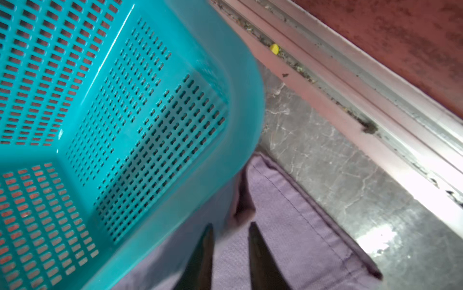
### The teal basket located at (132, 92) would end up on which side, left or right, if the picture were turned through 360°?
left

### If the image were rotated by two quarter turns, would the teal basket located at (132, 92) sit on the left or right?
right

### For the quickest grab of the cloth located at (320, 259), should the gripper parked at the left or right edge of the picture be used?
right

